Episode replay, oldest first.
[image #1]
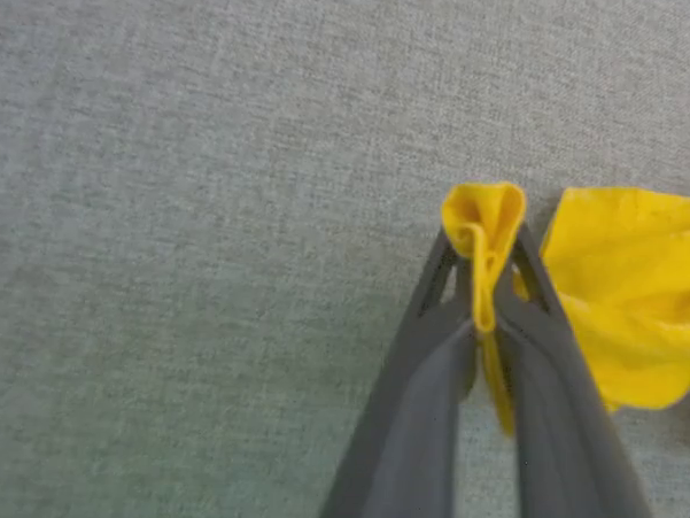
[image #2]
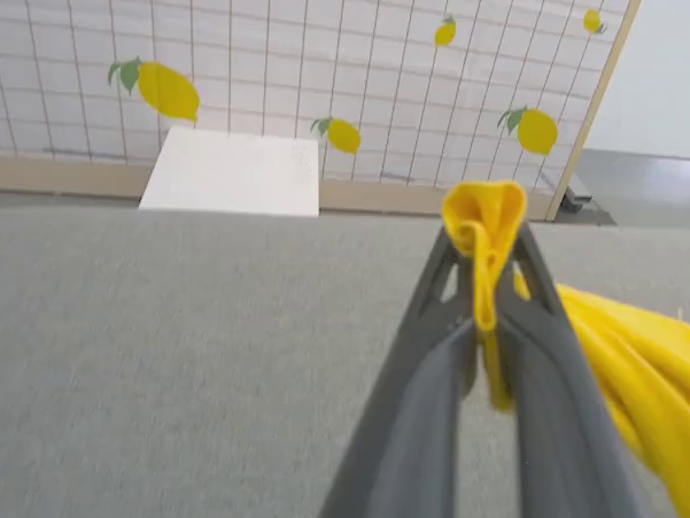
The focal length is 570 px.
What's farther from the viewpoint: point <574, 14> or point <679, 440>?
point <574, 14>
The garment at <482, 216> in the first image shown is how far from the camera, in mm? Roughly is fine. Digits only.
98
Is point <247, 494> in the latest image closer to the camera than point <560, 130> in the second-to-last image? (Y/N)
N.
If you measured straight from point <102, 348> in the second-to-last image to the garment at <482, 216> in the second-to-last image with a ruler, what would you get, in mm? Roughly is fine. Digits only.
78
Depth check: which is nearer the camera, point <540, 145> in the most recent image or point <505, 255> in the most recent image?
point <505, 255> in the most recent image
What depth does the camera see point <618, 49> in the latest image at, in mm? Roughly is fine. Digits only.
844
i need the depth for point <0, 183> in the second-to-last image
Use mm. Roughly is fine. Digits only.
123
